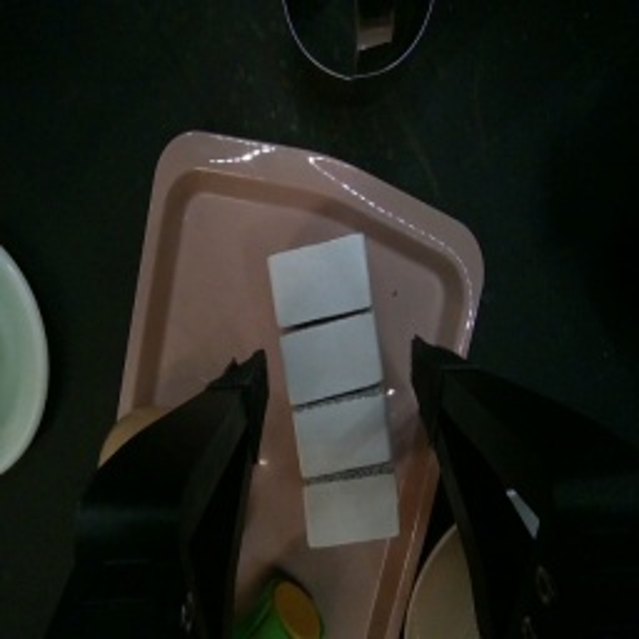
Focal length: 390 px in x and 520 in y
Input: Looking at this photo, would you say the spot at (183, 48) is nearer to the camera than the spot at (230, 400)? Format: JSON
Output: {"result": false}
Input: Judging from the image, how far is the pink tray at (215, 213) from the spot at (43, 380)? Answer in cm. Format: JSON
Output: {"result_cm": 9.7}
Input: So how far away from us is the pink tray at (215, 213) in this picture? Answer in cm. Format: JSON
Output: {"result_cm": 17.7}
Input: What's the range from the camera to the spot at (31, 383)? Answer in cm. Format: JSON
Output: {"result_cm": 17.6}
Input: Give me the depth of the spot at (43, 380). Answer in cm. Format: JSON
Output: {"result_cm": 17.6}
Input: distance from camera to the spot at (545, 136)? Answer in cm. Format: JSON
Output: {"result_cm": 17.5}
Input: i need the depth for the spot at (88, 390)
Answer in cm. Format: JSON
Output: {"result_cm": 18.7}
